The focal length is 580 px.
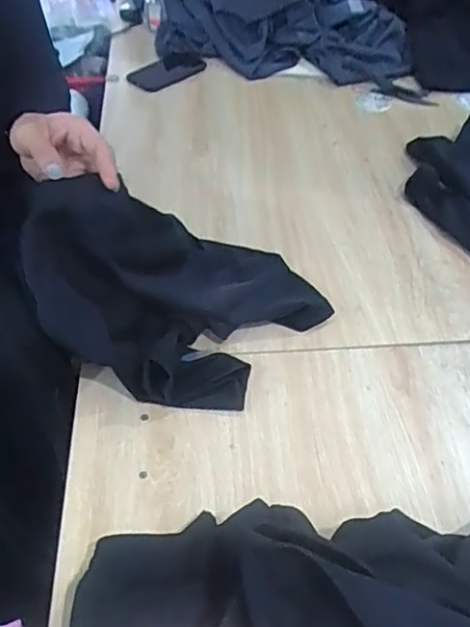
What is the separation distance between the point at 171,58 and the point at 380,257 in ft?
2.06

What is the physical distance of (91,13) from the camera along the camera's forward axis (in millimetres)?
1578

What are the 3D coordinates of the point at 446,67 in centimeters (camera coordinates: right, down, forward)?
(40.8, -47.1, 110.9)

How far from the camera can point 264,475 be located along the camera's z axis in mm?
565

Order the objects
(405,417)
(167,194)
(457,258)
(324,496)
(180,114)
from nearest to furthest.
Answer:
(324,496) < (405,417) < (457,258) < (167,194) < (180,114)

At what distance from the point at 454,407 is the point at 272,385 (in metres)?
0.20

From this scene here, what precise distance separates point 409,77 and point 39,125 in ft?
2.62

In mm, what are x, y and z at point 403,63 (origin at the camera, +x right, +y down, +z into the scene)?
(326, -483, 1121)

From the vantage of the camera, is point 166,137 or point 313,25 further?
point 313,25

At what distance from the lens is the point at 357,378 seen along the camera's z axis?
0.65m

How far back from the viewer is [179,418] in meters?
0.61

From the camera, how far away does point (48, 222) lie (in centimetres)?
54.8

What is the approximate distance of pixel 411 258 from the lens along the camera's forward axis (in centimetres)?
78.4

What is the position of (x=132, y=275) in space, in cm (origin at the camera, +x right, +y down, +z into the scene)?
(-10.7, -3.9, 62.0)

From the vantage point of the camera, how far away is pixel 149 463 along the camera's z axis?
0.57 meters

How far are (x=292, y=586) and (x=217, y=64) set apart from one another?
100.6 cm

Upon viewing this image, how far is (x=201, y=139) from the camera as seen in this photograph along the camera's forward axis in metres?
1.00

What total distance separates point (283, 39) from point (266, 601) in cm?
103.4

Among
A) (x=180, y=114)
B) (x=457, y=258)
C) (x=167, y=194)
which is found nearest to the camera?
(x=457, y=258)

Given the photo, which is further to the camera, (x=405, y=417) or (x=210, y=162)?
(x=210, y=162)

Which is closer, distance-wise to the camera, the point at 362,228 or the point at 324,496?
the point at 324,496

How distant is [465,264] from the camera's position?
2.568 ft

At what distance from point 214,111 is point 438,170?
0.41m
